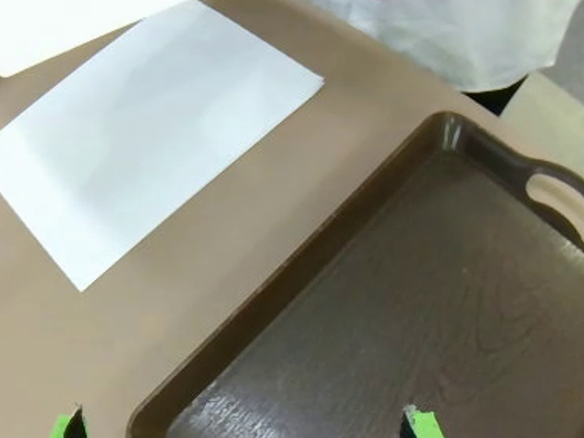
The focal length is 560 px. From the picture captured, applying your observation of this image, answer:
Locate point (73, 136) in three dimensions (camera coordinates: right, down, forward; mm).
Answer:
(-209, -82, 509)

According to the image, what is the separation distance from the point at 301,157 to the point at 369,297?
5.61 inches

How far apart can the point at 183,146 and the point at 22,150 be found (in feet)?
0.544

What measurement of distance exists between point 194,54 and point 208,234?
0.206 meters

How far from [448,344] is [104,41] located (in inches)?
18.22

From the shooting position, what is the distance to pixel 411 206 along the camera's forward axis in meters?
0.461

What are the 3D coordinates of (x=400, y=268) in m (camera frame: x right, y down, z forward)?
(0.086, 0.038, 0.436)

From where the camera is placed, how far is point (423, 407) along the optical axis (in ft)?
1.266

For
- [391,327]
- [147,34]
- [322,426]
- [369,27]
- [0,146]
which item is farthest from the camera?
[369,27]

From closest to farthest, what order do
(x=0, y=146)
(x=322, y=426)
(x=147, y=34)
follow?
1. (x=322, y=426)
2. (x=0, y=146)
3. (x=147, y=34)

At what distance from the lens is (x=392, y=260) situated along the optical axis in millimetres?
440

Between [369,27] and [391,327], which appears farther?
[369,27]

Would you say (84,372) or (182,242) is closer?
(84,372)

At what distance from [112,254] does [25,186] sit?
0.122 metres

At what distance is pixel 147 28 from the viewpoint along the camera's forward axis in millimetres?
574

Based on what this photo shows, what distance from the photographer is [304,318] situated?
0.418 m

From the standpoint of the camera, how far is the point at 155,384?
401 millimetres

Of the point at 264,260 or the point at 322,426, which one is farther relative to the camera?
the point at 264,260

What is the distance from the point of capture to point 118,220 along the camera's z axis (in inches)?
18.34

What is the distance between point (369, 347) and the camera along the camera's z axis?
40.7 cm

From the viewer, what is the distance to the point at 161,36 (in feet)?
1.860

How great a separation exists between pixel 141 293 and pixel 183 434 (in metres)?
0.120

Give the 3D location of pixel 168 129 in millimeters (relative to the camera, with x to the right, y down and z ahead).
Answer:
(-114, -85, 509)
